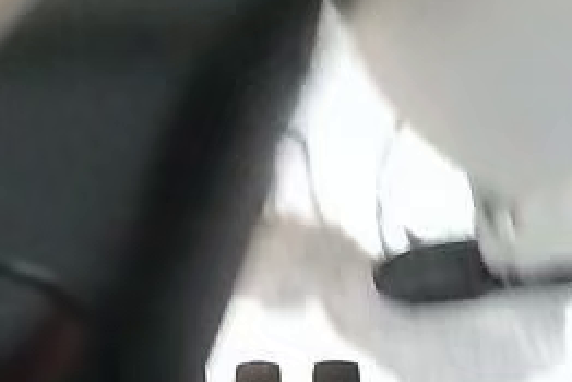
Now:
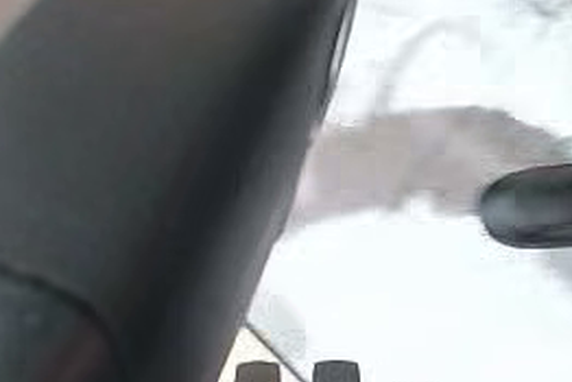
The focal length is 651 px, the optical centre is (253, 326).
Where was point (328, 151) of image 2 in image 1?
hidden
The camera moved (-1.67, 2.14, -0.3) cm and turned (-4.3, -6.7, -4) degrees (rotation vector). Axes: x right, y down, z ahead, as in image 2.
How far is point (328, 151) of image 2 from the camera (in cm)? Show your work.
In image 1: hidden, so can't triangulate
Depth ≈ 59.6 cm
